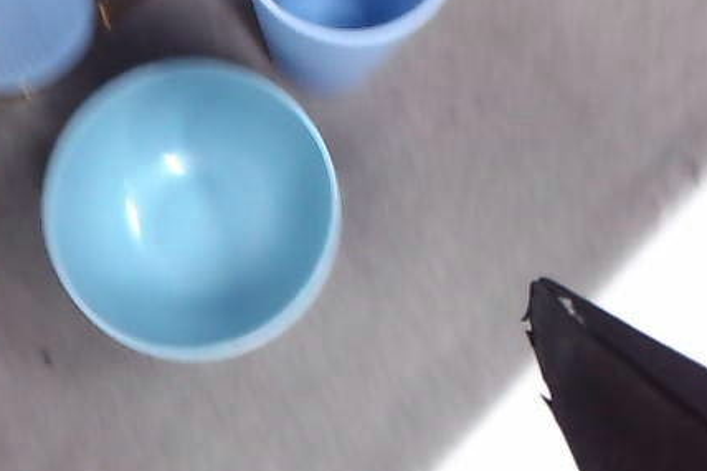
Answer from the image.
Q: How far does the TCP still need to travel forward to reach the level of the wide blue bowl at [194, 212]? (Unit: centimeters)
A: About 21.6 centimeters.
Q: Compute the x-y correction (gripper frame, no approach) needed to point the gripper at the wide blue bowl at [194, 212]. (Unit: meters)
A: Left by 0.030 meters / down by 0.093 meters.
